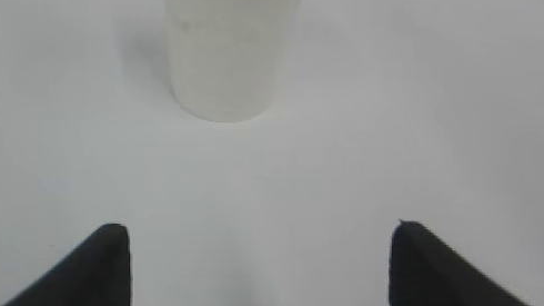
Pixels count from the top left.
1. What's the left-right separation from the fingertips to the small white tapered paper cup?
The left/right gap between the gripper fingers and the small white tapered paper cup measures 0.9 cm left.
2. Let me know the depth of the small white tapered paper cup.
The estimated depth of the small white tapered paper cup from the camera is 21.7 cm.
